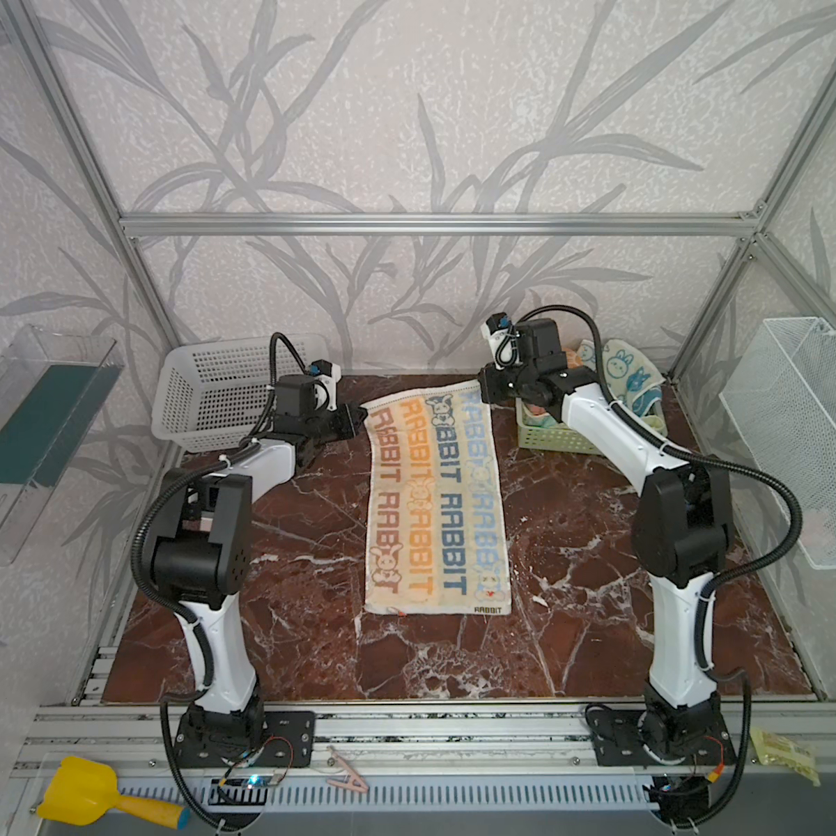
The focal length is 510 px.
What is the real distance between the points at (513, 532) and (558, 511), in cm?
10.5
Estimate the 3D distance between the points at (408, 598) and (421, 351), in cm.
59.5
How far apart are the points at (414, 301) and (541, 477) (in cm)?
47.2
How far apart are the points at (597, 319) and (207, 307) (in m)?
0.89
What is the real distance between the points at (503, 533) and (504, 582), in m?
0.10
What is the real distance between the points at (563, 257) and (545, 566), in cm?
61.9
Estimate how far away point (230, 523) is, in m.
0.54
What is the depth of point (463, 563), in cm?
93.6
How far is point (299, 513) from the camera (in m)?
1.01
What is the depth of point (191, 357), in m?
1.17
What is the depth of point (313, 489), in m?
1.04
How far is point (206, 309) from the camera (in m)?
1.15
